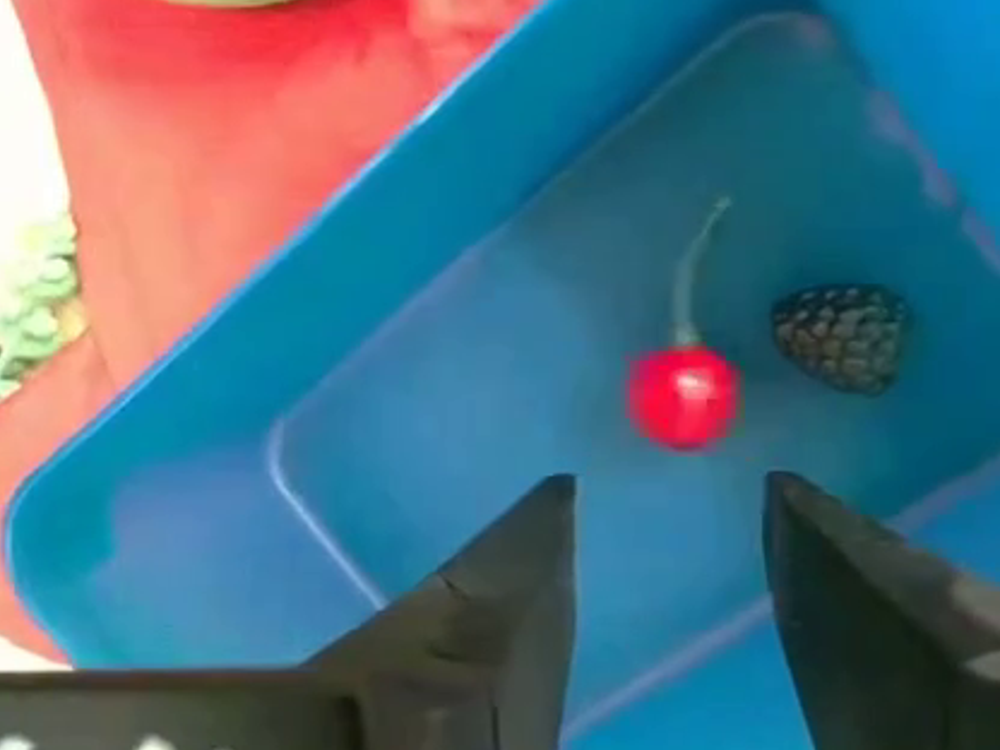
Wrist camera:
In image terms, is the needed movement of the dark berry to the left or to the right to align it with the gripper?
A) left
B) right
A)
which direction does the cherry need to be dragged to reach the dark berry, right or left?
A) right
B) left
A)
